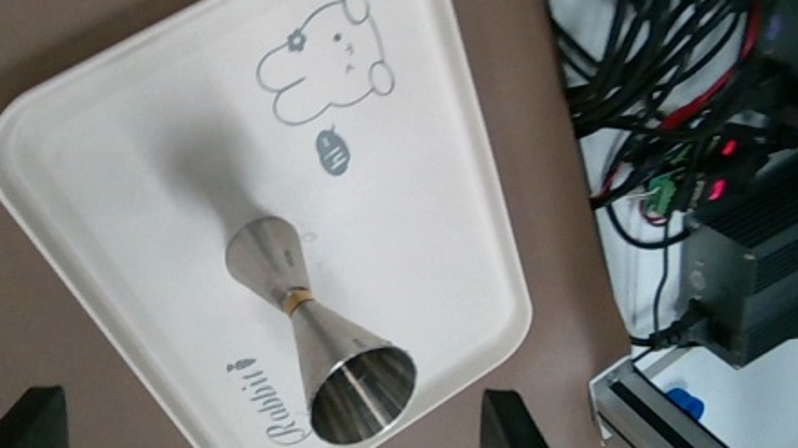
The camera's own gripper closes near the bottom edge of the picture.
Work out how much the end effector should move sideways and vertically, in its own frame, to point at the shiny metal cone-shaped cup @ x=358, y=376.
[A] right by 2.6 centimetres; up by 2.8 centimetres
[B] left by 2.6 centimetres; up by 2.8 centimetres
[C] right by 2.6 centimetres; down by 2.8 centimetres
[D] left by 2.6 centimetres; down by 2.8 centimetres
C
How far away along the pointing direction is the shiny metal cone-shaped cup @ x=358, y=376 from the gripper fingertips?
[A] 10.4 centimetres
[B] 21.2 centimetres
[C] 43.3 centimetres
A
